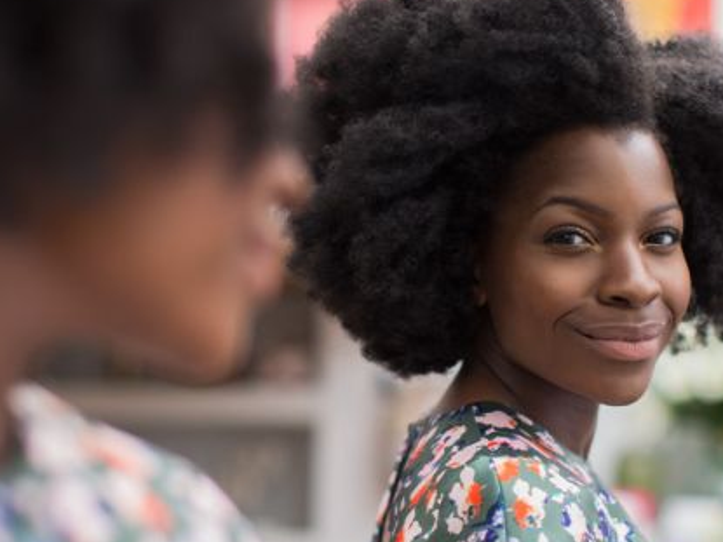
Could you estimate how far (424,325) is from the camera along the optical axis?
4.50 ft

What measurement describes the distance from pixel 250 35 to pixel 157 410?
3.28 m

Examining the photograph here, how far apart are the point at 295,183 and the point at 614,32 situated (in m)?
0.55

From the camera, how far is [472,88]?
131cm

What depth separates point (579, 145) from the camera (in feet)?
4.21

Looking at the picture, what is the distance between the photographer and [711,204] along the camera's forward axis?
1462 millimetres

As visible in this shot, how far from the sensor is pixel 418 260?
4.44 ft

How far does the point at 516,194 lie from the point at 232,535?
1.82 feet

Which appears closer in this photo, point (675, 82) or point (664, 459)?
point (675, 82)

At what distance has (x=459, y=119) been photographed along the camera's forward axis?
131 centimetres

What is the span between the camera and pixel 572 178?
4.17 feet

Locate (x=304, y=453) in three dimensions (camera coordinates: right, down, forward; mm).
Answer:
(-152, 482, 3920)

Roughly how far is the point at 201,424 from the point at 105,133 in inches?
131

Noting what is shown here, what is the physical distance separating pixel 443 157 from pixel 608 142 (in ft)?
0.48

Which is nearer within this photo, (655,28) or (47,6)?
(47,6)

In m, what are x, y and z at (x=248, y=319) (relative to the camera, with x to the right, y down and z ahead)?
(-0.06, 0.03, 0.85)

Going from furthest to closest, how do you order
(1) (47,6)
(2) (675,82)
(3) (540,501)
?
1. (2) (675,82)
2. (3) (540,501)
3. (1) (47,6)

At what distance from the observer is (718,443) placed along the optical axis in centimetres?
393

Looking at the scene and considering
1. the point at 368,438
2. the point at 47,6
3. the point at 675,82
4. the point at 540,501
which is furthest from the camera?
the point at 368,438

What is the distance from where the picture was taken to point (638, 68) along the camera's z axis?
131 centimetres

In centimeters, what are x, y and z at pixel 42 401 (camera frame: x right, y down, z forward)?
(-18, 8, 87)

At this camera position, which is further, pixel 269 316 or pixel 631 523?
pixel 269 316

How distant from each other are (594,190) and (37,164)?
0.68 meters
